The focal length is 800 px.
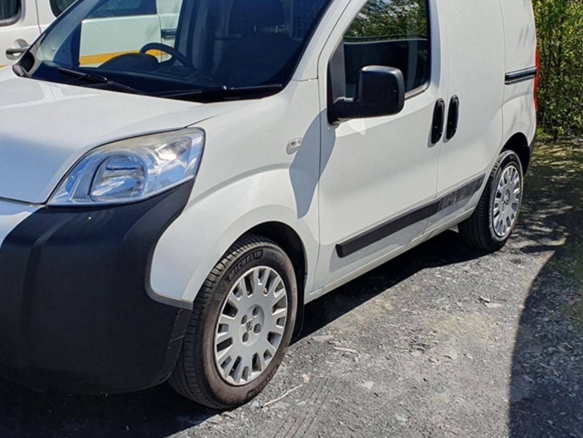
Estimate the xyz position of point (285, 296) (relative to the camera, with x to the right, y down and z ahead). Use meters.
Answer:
(-0.03, 0.31, 3.27)

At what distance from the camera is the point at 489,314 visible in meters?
4.17

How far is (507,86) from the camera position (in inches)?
188

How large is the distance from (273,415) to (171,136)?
1.18 m

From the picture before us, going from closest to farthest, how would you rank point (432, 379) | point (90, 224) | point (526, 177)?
1. point (90, 224)
2. point (432, 379)
3. point (526, 177)

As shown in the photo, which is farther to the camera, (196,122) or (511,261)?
(511,261)

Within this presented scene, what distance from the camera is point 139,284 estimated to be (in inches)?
103

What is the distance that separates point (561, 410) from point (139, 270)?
181 centimetres

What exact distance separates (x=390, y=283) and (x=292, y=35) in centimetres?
170

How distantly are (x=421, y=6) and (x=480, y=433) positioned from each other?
2059 mm

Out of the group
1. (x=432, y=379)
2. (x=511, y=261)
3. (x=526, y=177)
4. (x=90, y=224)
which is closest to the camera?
(x=90, y=224)

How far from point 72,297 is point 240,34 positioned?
4.81 feet

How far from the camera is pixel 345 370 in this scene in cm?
353

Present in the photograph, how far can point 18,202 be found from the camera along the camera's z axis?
263 cm

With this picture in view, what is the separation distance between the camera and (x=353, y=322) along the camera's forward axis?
3.99 meters

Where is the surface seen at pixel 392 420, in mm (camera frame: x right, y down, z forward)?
(392, 783, 3189)

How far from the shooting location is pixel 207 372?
2.95 metres

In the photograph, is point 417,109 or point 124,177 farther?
point 417,109

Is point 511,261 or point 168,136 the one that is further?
point 511,261

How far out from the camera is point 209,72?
3.30m

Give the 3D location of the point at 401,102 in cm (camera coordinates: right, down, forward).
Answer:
(45, -47, 327)

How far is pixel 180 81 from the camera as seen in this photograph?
128 inches

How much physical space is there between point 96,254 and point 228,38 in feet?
4.37
